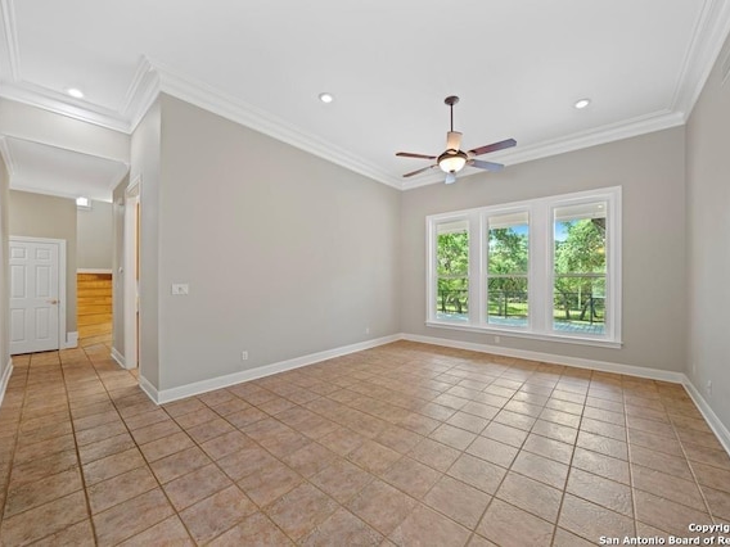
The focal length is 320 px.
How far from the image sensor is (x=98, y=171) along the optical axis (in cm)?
457

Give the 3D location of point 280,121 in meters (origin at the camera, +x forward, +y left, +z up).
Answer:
(4.20, 1.11, 2.00)

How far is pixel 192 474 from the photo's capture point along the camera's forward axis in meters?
2.11

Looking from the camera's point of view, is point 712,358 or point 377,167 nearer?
point 712,358

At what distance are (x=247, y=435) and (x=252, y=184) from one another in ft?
9.36

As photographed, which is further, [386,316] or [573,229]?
[386,316]

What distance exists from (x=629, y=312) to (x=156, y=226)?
5.84 meters

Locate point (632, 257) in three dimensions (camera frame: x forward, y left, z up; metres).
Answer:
(4.24, -3.53, 0.21)

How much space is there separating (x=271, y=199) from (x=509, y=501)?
3.90 metres

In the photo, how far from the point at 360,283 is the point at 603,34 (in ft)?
13.9

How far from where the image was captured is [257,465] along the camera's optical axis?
87.2 inches

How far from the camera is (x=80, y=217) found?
8577 mm

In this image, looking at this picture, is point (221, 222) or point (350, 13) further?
point (221, 222)

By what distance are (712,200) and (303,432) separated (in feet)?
13.7

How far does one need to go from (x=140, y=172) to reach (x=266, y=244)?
165 centimetres

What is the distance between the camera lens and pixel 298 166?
15.1ft

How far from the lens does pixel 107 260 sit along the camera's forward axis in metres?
8.92

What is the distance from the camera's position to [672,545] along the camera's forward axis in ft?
5.16

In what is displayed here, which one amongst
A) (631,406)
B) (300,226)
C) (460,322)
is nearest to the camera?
(631,406)

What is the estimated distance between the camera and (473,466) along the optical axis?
2.21 m

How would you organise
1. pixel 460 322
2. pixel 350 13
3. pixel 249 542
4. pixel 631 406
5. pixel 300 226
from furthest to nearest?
1. pixel 460 322
2. pixel 300 226
3. pixel 631 406
4. pixel 350 13
5. pixel 249 542

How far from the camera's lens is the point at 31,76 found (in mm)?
3268

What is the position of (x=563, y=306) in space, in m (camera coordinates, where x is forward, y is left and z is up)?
(4.85, -2.99, -0.49)
